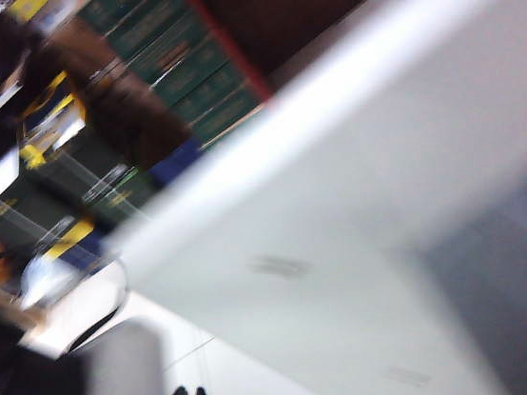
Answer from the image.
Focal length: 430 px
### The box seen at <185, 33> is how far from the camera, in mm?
774

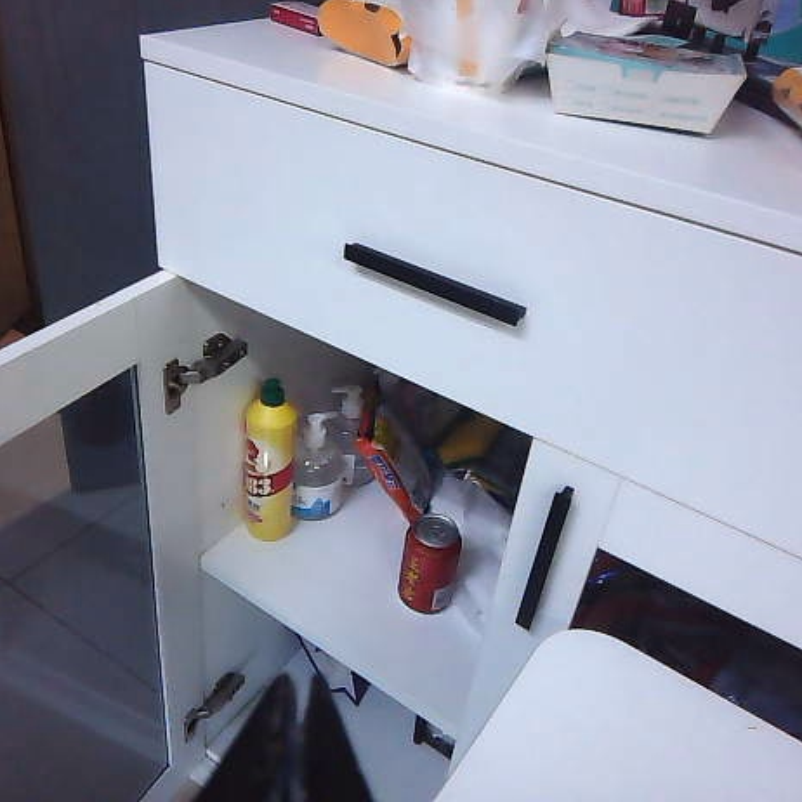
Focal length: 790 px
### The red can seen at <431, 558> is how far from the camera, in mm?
895

